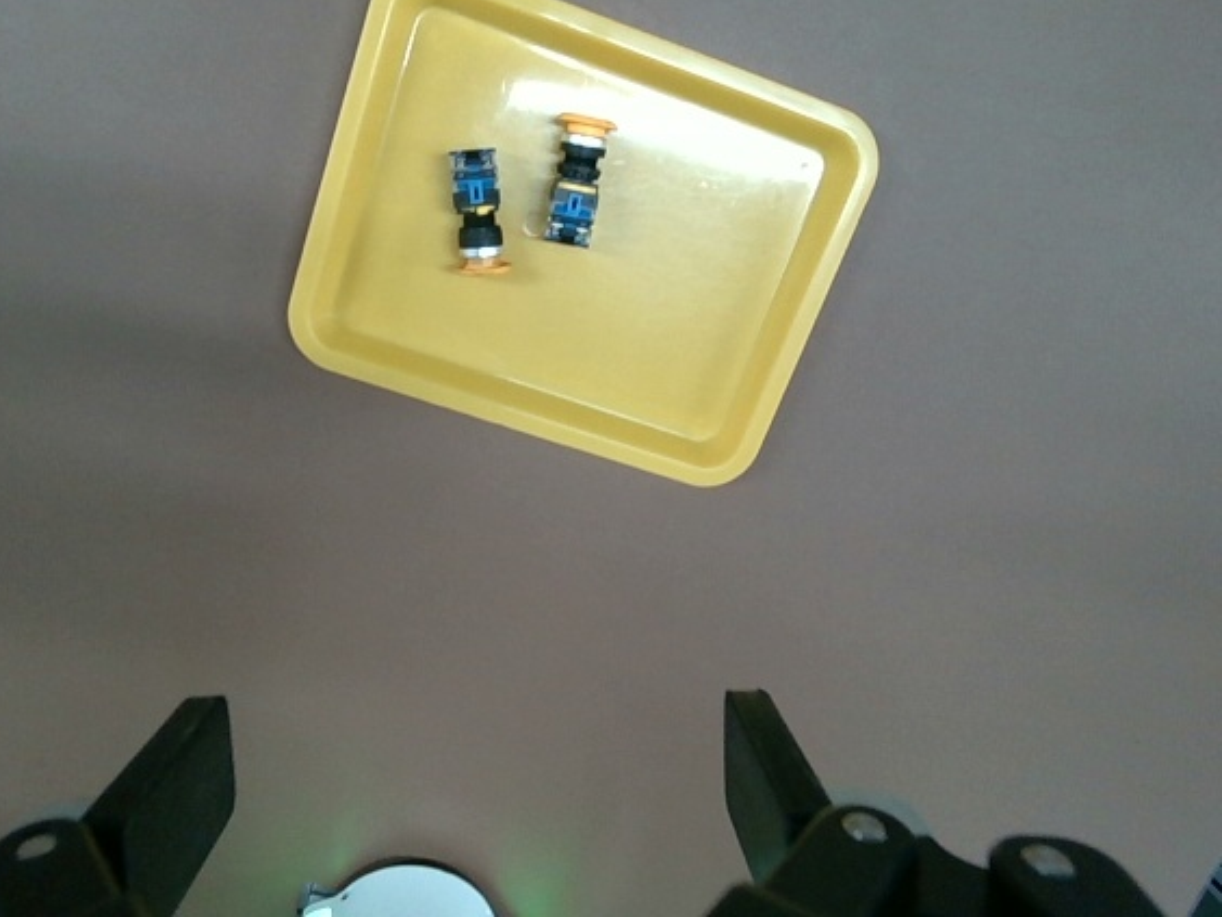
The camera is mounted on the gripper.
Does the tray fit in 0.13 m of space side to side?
No

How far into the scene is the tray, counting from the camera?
0.588 m

